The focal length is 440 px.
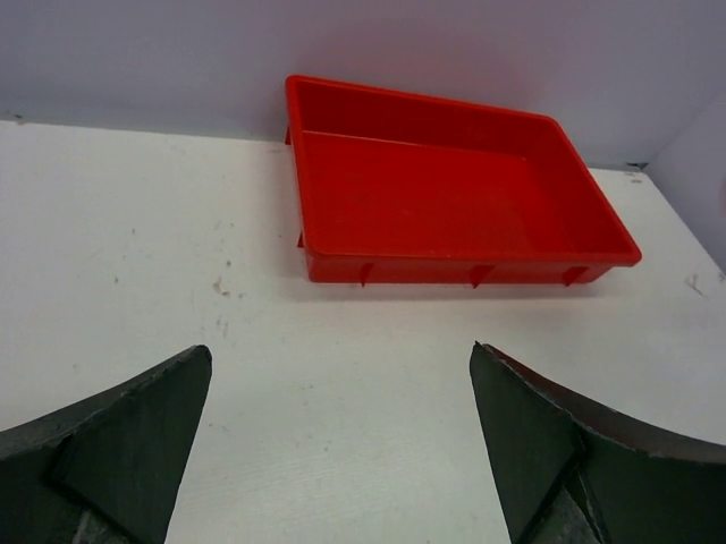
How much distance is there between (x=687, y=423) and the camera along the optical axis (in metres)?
0.53

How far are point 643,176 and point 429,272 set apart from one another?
0.61 metres

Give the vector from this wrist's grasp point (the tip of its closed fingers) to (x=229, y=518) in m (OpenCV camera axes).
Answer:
(-0.101, 0.165, 0.193)

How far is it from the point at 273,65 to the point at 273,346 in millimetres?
363

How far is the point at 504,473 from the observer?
0.12 meters

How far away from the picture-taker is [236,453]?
0.37 metres

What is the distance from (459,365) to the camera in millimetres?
482

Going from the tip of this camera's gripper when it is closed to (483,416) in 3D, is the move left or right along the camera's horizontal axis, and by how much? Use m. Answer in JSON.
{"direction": "right", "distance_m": 0.042}

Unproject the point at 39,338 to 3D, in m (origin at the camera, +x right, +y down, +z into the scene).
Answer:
(-0.286, 0.054, 0.378)

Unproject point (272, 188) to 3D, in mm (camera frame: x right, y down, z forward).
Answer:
(-122, -109, 555)

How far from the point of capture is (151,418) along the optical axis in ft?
0.34

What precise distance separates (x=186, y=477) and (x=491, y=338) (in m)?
0.34

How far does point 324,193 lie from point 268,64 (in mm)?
178

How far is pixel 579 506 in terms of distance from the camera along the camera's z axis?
0.08 m

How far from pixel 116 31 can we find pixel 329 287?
374mm

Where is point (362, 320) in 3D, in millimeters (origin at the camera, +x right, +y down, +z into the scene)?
(-9, 48, 480)

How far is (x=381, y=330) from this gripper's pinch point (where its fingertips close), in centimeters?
33.5

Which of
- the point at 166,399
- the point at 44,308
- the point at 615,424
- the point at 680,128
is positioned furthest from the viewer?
the point at 680,128

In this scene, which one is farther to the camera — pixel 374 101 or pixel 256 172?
pixel 374 101

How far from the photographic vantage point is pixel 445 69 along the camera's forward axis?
62.0 cm

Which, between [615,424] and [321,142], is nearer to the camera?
[615,424]

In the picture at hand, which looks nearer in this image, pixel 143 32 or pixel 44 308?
pixel 44 308

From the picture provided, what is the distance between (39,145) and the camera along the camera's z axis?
493 millimetres

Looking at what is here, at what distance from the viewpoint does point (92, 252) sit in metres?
0.44

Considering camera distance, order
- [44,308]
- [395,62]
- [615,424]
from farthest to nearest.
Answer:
[395,62] → [44,308] → [615,424]

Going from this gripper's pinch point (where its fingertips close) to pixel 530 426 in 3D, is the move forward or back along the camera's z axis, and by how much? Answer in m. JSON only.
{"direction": "back", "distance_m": 0.050}

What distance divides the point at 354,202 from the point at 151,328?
288mm
